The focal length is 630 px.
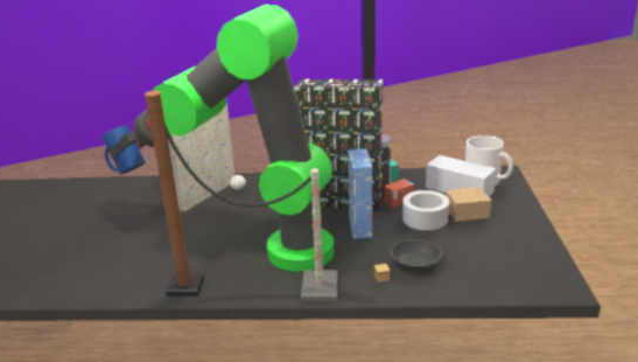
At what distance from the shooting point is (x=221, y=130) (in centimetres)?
161.9

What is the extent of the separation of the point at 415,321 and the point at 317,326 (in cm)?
37.6

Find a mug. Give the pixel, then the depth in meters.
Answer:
[126, 157], 1.417 meters

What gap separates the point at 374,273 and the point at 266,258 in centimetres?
24.0

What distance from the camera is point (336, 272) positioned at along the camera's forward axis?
50.25 inches

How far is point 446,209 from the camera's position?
4.732 feet

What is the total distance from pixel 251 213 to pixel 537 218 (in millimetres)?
665

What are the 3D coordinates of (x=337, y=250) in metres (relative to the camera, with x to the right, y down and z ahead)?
(0.041, 0.151, 1.379)

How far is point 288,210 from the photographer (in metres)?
1.259

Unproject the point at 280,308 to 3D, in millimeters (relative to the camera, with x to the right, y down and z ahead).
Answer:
(-73, 245, 1202)

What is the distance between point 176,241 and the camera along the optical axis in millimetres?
1206

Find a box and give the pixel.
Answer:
(397, 192)

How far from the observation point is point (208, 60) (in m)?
1.205

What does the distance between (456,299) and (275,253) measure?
37.3 centimetres

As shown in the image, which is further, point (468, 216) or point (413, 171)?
point (413, 171)

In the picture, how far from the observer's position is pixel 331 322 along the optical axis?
244.4cm

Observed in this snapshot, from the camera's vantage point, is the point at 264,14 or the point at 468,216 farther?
the point at 468,216

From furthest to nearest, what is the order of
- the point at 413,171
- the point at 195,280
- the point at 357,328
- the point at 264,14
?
the point at 357,328
the point at 413,171
the point at 195,280
the point at 264,14

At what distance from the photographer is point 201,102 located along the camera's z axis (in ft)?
4.015
